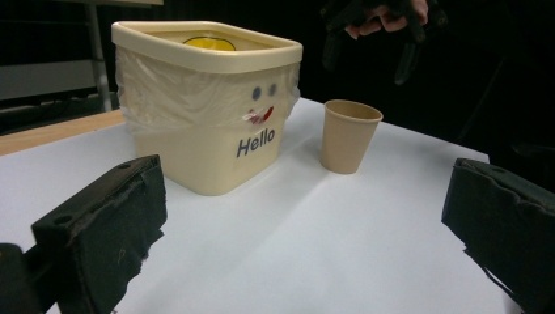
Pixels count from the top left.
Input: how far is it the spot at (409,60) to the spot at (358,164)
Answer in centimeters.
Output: About 14.0 centimeters
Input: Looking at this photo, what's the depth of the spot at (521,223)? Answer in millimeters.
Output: About 64 millimeters
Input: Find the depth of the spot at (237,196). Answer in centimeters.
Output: About 30.6 centimeters
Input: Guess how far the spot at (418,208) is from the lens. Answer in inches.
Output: About 13.0 inches
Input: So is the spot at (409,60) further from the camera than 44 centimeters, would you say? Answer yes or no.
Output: No
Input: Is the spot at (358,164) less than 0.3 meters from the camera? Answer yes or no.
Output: No
